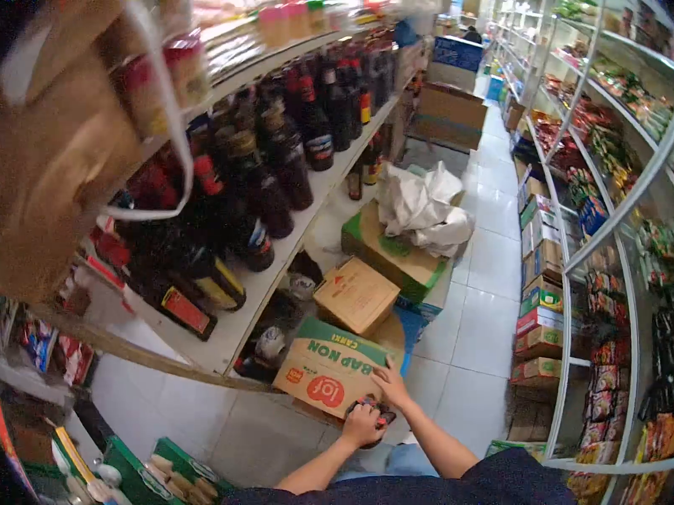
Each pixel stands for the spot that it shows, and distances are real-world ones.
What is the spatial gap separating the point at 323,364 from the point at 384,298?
235 mm

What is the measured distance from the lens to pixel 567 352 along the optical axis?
2.198ft

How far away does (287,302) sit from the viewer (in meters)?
0.803

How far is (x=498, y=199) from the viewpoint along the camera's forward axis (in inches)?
82.10

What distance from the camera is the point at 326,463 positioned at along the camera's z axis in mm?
379

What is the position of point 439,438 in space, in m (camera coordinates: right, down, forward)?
(0.179, 0.333, 0.348)

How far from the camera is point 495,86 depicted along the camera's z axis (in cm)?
227.5

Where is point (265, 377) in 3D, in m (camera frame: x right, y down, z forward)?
(-0.189, 0.323, 0.602)

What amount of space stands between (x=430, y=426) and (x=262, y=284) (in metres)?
0.437

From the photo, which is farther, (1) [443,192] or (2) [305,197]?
(1) [443,192]

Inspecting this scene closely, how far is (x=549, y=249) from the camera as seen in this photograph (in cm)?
109.5

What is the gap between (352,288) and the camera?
0.715m

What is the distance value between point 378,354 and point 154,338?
55.3 centimetres

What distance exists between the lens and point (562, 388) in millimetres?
597

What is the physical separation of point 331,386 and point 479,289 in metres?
1.257

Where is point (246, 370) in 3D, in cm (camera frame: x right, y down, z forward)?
(-23.7, 30.2, 59.1)

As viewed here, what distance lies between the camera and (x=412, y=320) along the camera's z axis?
0.850m

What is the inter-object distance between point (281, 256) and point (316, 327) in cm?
25.5

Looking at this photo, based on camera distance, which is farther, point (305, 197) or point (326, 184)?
point (326, 184)

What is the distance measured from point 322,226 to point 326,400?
66.4 centimetres
